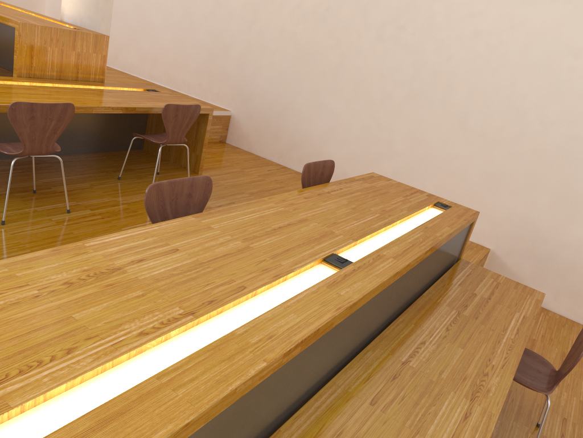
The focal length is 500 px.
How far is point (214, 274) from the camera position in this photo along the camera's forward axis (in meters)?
1.59

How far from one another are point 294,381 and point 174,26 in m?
5.55

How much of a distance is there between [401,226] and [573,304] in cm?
257

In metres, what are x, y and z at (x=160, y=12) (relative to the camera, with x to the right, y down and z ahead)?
(-1.60, -2.51, 6.15)

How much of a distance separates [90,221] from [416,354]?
6.98 ft

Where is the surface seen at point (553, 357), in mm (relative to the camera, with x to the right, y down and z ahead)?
(1863, 981, 3588)

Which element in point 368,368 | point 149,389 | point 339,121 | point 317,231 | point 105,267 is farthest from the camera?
point 339,121

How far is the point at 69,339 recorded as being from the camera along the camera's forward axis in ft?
3.76

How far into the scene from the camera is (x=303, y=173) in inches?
113

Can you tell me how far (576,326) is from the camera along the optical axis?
4181 millimetres

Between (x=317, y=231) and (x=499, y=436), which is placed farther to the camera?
(x=499, y=436)

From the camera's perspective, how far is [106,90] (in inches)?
157

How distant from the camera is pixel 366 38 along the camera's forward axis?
4.83 meters

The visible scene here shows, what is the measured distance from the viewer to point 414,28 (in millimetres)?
4575

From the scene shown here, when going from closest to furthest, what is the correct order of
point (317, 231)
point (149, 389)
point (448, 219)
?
point (149, 389), point (317, 231), point (448, 219)

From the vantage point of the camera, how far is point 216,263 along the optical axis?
1663 millimetres

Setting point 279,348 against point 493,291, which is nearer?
point 279,348

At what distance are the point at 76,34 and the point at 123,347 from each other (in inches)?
137

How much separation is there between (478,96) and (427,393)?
329 centimetres

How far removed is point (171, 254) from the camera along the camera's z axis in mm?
1650

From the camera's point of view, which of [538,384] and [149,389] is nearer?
[149,389]

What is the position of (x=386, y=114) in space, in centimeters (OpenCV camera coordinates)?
(91, -100, 485)

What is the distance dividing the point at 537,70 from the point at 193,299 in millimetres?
3806
